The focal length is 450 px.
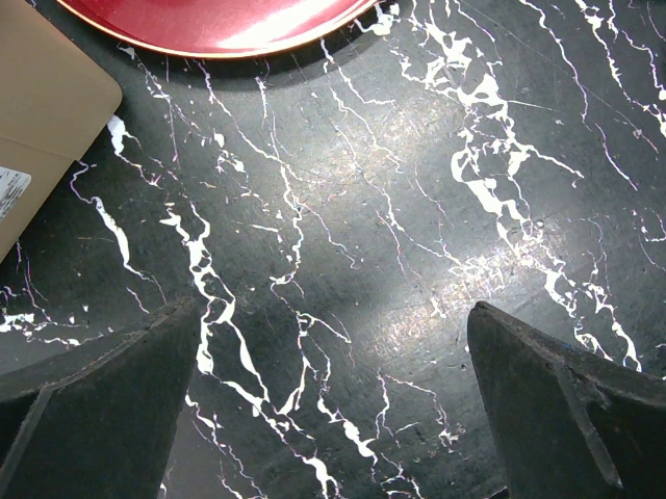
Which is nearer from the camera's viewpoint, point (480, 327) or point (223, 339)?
point (480, 327)

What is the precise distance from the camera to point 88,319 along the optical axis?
301mm

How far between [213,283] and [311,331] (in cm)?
7.3

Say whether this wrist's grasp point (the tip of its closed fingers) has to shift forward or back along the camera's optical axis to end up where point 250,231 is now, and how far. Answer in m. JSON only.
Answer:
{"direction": "forward", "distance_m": 0.153}

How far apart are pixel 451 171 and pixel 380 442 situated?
190 millimetres

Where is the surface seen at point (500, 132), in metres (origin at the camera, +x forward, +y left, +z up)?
(0.303, -0.113, 0.079)

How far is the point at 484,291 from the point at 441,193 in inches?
2.85

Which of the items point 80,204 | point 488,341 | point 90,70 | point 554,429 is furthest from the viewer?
point 80,204

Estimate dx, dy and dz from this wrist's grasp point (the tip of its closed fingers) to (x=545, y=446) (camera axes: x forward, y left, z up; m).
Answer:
(-0.057, -0.045, -0.022)

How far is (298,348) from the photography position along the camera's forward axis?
0.994 feet

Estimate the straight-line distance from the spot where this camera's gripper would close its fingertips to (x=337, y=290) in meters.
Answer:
0.154

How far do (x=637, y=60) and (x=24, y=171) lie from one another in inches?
15.45

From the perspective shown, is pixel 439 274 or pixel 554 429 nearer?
pixel 554 429

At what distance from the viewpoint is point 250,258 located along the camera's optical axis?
30.2 centimetres

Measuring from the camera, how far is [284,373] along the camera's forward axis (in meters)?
0.303

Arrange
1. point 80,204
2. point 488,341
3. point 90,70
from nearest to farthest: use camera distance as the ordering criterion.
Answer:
1. point 488,341
2. point 90,70
3. point 80,204

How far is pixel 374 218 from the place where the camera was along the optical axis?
0.993ft

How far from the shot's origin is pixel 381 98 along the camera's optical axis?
30.2 centimetres

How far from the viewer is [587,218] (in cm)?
30.4

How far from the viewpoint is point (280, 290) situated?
30.2 cm

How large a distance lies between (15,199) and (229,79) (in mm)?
147

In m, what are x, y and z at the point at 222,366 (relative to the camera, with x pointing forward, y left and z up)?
(0.303, 0.074, -0.079)

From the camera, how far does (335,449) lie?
304 millimetres

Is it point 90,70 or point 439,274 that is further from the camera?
point 439,274

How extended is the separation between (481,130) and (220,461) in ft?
0.936

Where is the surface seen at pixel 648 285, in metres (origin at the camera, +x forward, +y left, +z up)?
(0.305, -0.219, -0.025)

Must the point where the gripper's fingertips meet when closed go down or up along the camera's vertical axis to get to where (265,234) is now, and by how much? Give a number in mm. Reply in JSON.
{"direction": "up", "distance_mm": 29}
